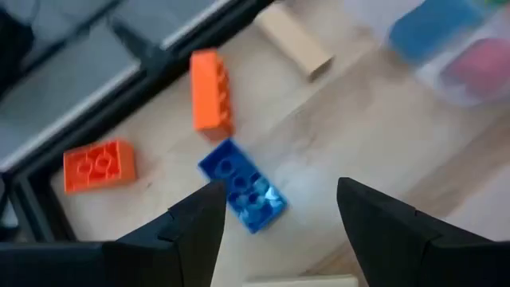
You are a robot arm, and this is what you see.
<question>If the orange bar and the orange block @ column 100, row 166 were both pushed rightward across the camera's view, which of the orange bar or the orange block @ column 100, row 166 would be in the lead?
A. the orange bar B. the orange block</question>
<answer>A</answer>
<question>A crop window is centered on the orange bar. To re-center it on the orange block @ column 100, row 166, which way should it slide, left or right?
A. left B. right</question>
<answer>A</answer>
